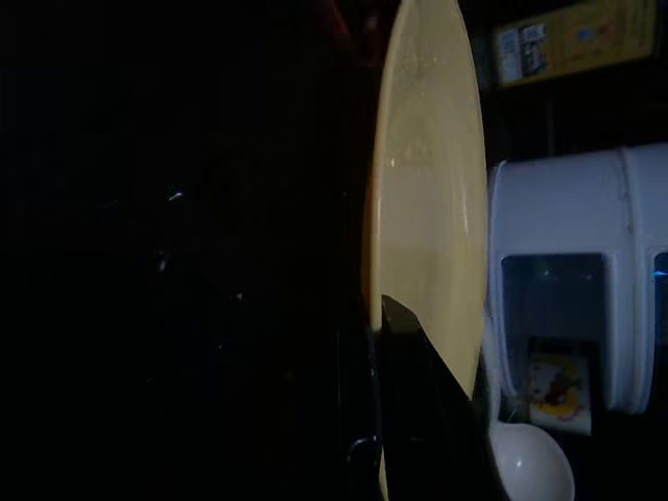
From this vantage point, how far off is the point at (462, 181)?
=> In camera coordinates, the point at (462, 181) has a depth of 23.0 centimeters.
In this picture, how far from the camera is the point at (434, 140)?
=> The camera is separated from the point at (434, 140) by 20.1 centimeters.
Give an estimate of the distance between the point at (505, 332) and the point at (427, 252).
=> Going straight from the point at (505, 332) to the point at (427, 252) covers 22.5 centimeters.
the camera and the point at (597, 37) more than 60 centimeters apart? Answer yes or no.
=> no
